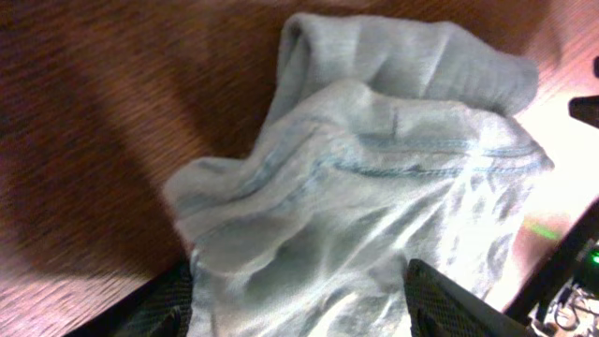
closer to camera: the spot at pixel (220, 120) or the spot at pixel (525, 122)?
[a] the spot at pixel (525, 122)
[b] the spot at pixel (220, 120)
b
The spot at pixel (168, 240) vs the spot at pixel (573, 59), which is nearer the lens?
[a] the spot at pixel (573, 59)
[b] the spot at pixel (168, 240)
b
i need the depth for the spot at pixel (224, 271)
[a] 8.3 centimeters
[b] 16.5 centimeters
a
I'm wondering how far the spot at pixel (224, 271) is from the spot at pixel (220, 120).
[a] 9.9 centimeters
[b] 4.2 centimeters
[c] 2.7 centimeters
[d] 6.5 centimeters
b
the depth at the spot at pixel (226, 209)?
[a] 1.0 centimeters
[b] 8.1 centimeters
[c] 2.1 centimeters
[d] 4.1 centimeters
b
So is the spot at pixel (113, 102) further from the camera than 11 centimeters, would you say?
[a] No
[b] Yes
a
